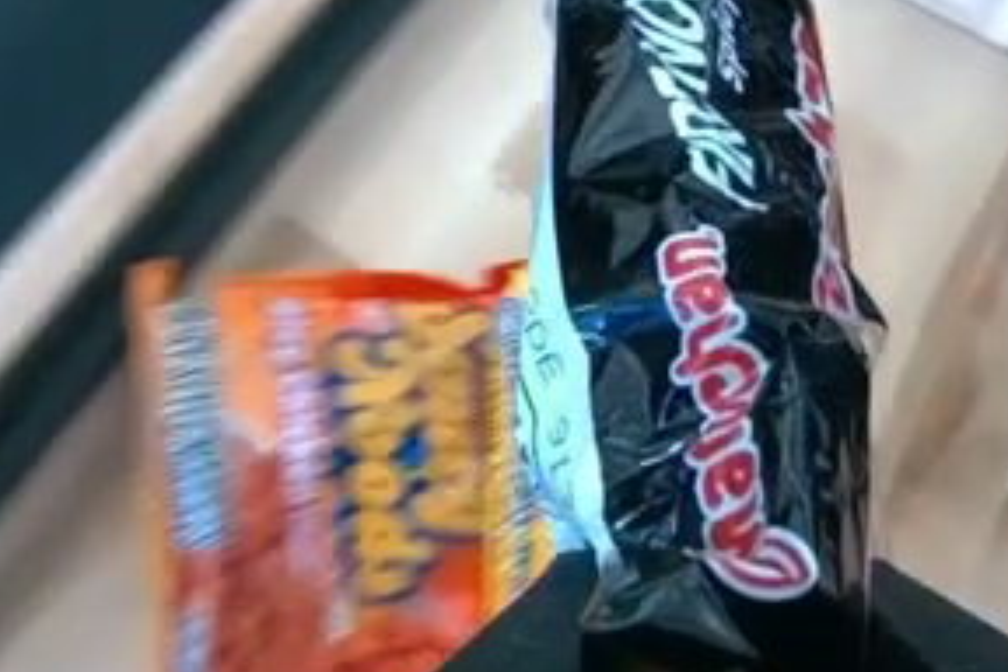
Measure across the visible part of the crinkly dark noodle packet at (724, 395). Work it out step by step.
True span ≈ 2.8 cm
Opposite edges: (559, 398), (871, 393)
Span in pixels = √((871 − 559)² + (398 − 393)²) = 312 px
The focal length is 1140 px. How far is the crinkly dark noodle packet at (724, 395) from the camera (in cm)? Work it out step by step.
Distance from the camera = focal length × true span / span in pixels = 1140 × 2.8 / 312 = 10.2 cm
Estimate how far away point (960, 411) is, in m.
0.417
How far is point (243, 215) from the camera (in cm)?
34.5
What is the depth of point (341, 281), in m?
0.320
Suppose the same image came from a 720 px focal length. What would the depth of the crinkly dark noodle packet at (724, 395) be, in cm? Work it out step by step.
Distance from the camera = focal length × true span / span in pixels = 720 × 2.8 / 312 = 6.5 cm
